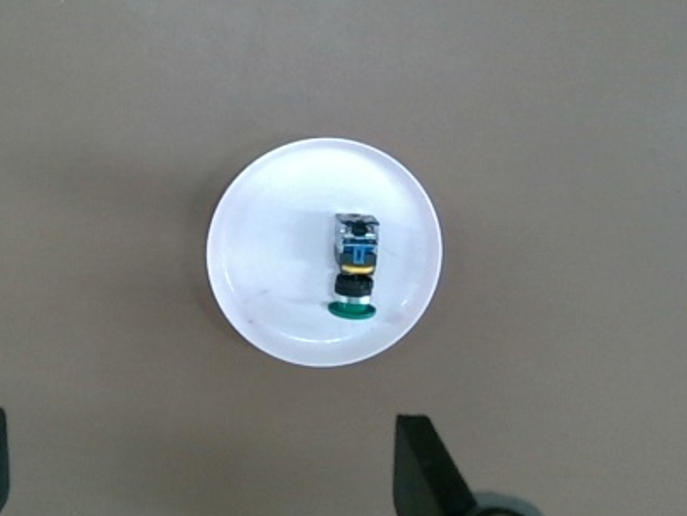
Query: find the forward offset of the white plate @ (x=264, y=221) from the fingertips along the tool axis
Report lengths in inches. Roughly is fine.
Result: 15
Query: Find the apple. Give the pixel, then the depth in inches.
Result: No apple visible.
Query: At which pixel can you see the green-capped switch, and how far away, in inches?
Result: (x=354, y=263), 20 inches
